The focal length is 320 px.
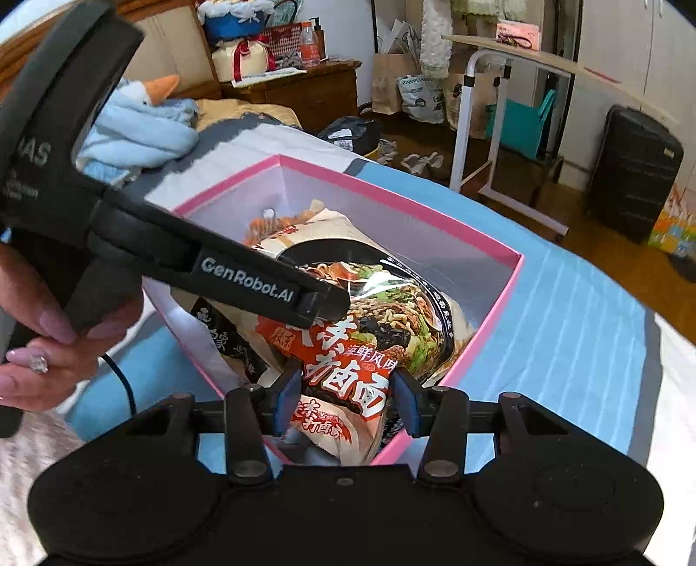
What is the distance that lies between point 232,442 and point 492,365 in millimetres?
265

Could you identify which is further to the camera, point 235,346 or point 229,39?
point 229,39

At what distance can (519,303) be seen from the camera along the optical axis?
31.3cm

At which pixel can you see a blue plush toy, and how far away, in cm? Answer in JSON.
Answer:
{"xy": [139, 126], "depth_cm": 52.4}

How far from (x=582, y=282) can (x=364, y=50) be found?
5.188ft

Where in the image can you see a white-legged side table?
[491,130]

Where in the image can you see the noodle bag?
(373, 314)

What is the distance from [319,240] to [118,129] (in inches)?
25.60

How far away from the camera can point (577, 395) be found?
241mm

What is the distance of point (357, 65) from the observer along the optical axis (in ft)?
3.035

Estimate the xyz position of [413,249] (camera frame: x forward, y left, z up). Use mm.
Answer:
(288, -62, 48)

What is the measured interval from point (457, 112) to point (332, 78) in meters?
0.568

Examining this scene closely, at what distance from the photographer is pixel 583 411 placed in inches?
9.03

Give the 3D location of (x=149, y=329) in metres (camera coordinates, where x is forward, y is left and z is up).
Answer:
(0.331, 0.228, -0.032)

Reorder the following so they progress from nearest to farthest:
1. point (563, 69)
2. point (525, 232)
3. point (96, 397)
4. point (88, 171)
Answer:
point (96, 397), point (525, 232), point (563, 69), point (88, 171)

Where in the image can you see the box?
(491,304)

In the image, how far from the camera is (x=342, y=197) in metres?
0.313

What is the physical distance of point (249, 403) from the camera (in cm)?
8.7

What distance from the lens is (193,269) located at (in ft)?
0.279

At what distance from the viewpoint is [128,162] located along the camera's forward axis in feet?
1.775

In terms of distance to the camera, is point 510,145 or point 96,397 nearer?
point 96,397
